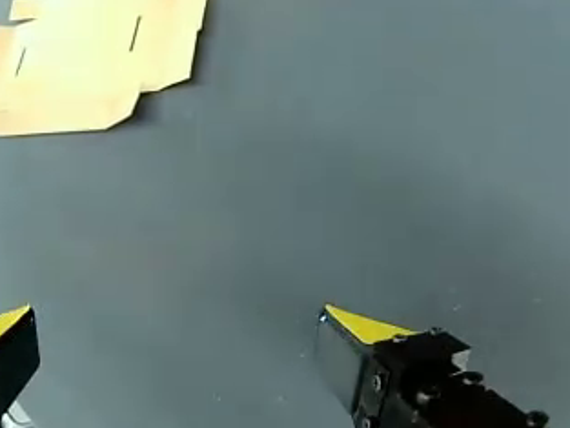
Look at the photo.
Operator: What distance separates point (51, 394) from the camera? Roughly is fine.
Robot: 29 centimetres
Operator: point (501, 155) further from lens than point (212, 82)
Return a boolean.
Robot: False
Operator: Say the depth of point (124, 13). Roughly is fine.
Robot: 34 centimetres
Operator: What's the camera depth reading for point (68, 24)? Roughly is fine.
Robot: 36 centimetres
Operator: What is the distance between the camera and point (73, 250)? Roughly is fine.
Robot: 31 centimetres
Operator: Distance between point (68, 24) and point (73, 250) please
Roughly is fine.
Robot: 28 centimetres
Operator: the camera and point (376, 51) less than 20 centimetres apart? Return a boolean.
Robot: False
